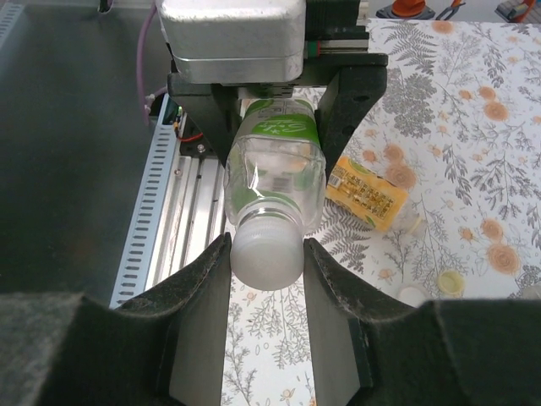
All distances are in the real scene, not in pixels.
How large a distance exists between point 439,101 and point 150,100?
0.49 meters

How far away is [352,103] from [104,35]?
66.8 centimetres

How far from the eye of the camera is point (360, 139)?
0.53m

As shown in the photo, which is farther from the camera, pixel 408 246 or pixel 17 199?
pixel 17 199

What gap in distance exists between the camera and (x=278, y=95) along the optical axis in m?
0.20

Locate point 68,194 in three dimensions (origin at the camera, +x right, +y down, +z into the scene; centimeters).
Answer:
(-30.3, -1.0, 49.0)

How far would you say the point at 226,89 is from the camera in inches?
7.09

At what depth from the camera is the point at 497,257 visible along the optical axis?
0.44 meters

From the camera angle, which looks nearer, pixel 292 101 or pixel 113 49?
pixel 292 101

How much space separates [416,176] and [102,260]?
0.46 meters

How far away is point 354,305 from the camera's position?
7.4 centimetres

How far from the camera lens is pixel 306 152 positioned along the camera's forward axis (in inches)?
7.10

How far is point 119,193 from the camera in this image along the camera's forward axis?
491 millimetres

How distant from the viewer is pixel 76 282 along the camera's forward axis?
1.423 ft

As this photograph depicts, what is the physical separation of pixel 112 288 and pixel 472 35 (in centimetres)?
76.6

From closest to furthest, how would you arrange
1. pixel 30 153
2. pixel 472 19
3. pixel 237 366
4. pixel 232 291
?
pixel 237 366, pixel 232 291, pixel 30 153, pixel 472 19

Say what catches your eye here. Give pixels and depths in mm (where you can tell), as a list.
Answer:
- clear green-label bottle (275, 160)
- white cap (266, 254): 137 mm

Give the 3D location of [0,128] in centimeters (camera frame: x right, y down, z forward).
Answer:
(-45.0, -12.2, 54.6)
